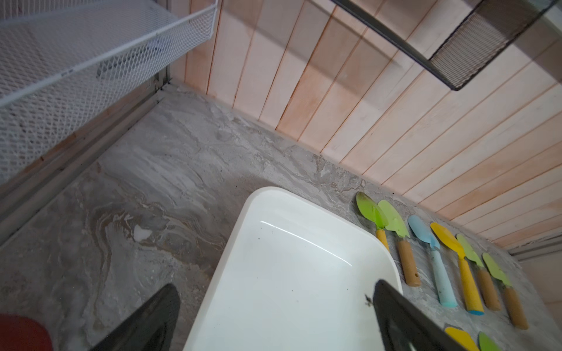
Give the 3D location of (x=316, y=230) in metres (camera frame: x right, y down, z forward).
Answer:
(0.064, 0.076, 0.313)

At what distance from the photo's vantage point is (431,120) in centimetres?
42.3

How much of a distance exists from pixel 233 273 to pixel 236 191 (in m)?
0.122

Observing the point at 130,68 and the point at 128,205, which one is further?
the point at 128,205

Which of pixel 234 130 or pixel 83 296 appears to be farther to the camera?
pixel 234 130

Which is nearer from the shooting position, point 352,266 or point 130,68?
point 130,68

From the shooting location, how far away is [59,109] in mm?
142

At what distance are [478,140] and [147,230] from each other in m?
0.655

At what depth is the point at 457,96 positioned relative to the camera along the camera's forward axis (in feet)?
1.262

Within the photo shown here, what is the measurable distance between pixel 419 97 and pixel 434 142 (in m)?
0.122

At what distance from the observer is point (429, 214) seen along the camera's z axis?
54.4cm

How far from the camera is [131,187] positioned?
0.268 metres

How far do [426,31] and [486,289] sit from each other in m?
0.525

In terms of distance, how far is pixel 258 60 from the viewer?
39.3cm

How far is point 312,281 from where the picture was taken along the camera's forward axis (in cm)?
29.4

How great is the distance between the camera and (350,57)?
37.0 cm

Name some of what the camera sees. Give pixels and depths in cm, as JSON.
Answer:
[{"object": "white storage box", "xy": [289, 273], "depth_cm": 28.6}]

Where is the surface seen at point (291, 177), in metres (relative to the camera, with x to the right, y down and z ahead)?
(0.032, -0.003, 0.400)
